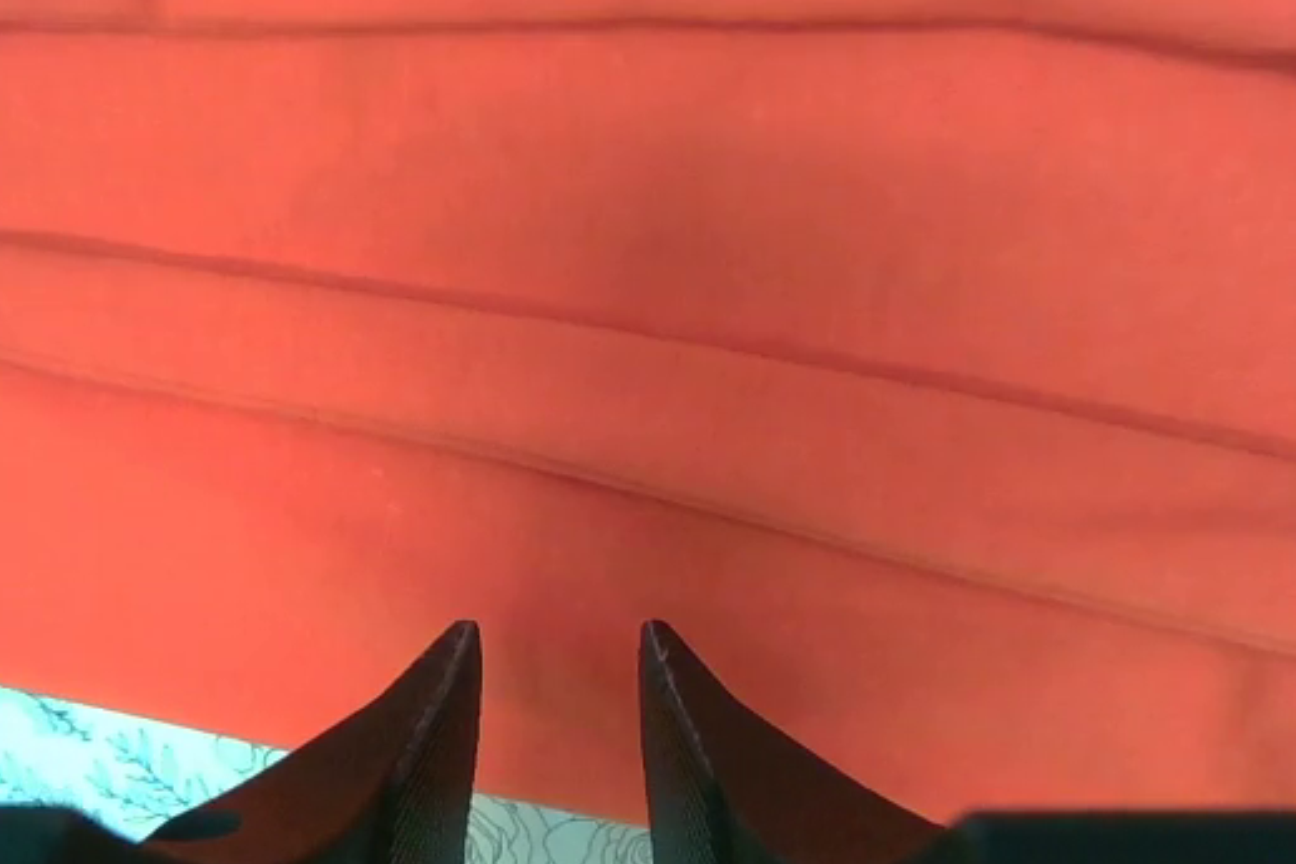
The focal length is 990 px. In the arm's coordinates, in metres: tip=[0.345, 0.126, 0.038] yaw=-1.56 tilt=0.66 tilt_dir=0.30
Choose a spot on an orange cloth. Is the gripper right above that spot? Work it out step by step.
Orange cloth: at (852, 292)
Going straight down, the gripper lands at: (588, 596)
Error right in the picture ≈ 0.041 m
Error up in the picture ≈ 0.052 m
Picture right, in the arm's axes = (cos(yaw), sin(yaw)) = (cos(-1.56), sin(-1.56)) = (0.011, -1.000)
Picture up, in the arm's axes = (-sin(yaw), cos(yaw)) = (1.000, 0.011)
Move = error right × picture right + error up × picture up = 0.041 × (0.011, -1.000) + 0.052 × (1.000, 0.011) = (0.052, -0.040) m
Goal = tip + move = (0.345, 0.126) + (0.052, -0.040) = (0.397, 0.086) m
Distance to move = √(0.052² + (-0.040)²) = 0.066 m
Lined up (within 0.02 m)? 0.066 ≥ 0.02, so no
